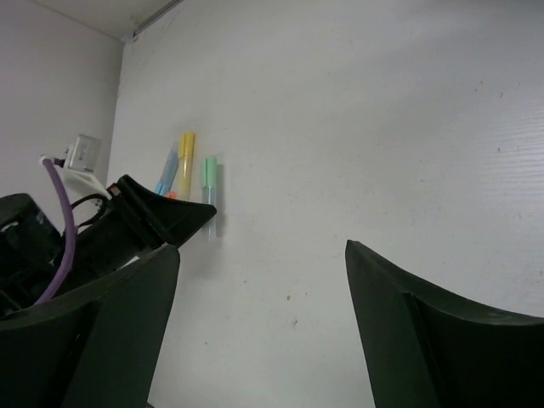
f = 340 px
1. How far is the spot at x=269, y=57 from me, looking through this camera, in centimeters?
43.6 cm, roughly.
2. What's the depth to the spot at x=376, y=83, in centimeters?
The spot at x=376, y=83 sits about 32.8 cm away.
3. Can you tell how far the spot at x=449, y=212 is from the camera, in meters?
About 0.271 m from the camera.
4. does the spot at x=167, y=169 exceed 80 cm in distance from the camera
No
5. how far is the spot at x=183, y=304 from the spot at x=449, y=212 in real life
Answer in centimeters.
approx 37.8 cm
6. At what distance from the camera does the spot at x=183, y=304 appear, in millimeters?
Around 491 mm.
